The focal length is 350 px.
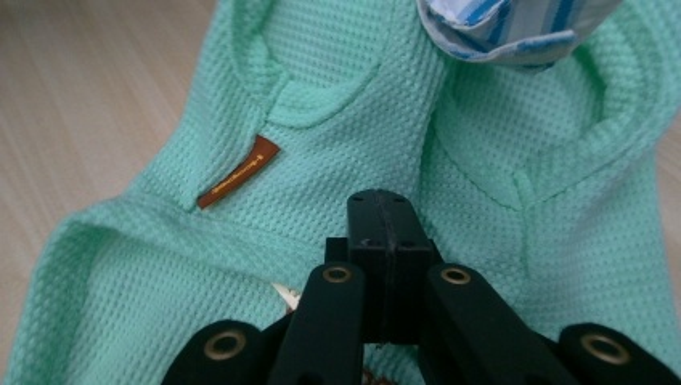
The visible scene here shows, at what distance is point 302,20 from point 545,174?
106 millimetres

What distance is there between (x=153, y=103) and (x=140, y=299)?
8.3 cm

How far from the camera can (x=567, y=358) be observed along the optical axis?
0.168 feet

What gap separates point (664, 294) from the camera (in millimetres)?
98

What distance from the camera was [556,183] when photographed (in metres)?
0.117

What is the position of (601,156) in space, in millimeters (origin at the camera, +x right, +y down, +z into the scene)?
(89, -12, 118)

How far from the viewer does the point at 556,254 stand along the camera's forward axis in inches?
4.28

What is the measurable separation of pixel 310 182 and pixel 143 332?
0.072m

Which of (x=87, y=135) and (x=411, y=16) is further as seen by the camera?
(x=87, y=135)

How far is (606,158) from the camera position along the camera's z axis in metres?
0.117

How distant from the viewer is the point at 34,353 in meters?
0.107

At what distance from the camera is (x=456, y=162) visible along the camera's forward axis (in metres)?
0.119

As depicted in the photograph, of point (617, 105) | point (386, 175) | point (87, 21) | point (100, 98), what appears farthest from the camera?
point (87, 21)

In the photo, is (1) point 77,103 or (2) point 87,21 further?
(2) point 87,21

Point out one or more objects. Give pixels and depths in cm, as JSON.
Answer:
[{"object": "small orange label", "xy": [240, 172], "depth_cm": 12.8}]

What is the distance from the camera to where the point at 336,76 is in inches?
5.25

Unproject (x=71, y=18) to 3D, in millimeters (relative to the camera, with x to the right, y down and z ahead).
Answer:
(-139, -90, 179)

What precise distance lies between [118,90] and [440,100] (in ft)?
0.456
